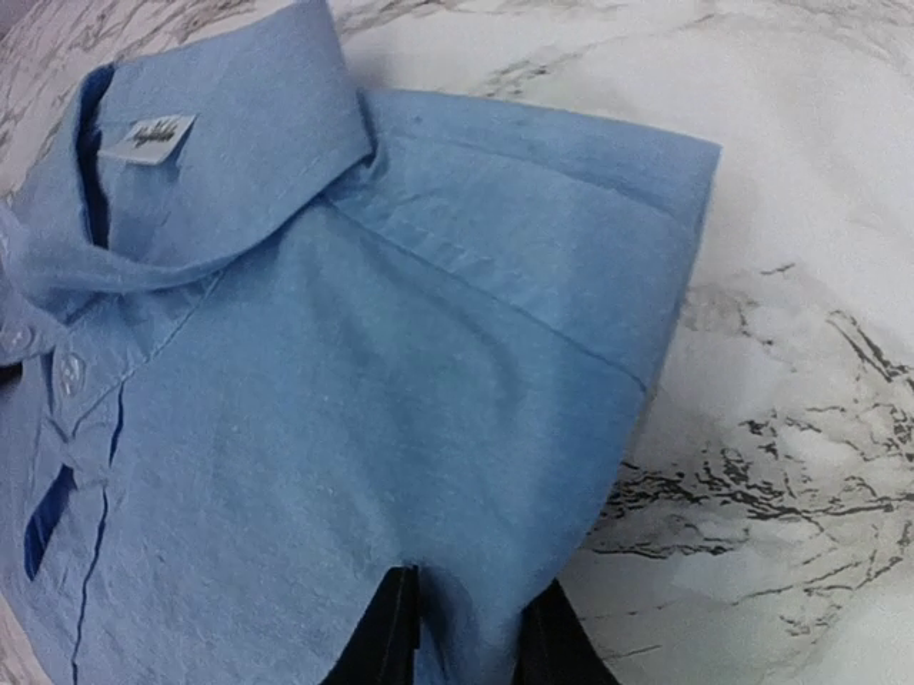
Query: Is the collar sitting left or right of the fingertips? Tell me briefly.
Result: Left, judging by the image.
Query: Distance, please: fingertips to the blue shirt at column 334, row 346. Tell me briefly.
Result: Roughly 5.7 centimetres.
Query: What distance along the pointing axis separates the jaws from the collar? Tell me briefly.
Result: 5.9 centimetres ahead.
